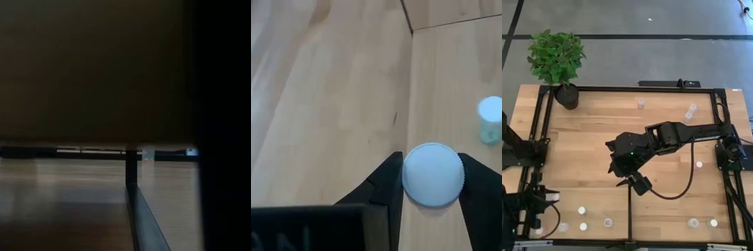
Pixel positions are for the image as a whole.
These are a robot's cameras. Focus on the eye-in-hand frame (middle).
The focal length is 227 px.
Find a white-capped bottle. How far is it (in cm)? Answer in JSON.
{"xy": [432, 174], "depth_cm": 9.4}
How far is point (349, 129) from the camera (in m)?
0.363
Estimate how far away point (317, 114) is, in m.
0.393
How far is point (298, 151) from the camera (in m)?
0.368
